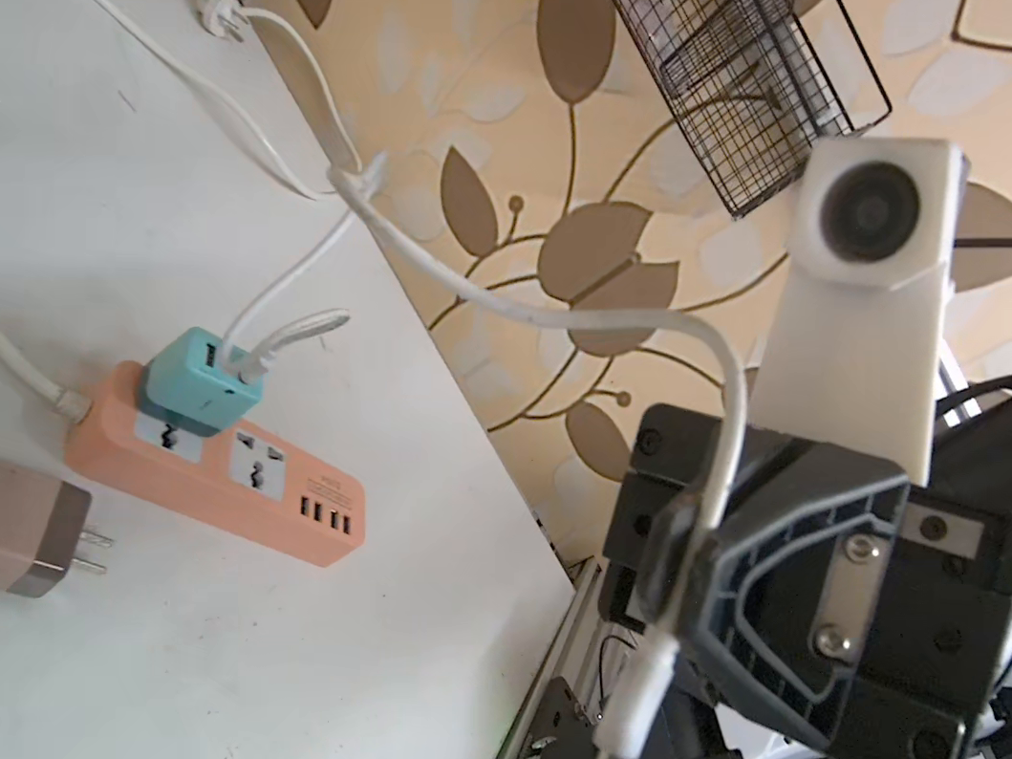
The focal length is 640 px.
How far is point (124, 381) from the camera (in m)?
0.309
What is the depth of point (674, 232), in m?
0.654
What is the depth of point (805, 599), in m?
0.165
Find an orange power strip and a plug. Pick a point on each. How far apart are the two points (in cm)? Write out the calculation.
Orange power strip: pixel (234, 480), depth ~ 33.5 cm
Plug: pixel (5, 531), depth ~ 24.6 cm
Gap across the image ~ 4.8 cm
Depth gap = 33.5 - 24.6 = 8.9 cm
Total distance = sqrt(gap across the image**2 + depth gap**2) = sqrt(4.8**2 + 8.9**2) = 10.1 cm
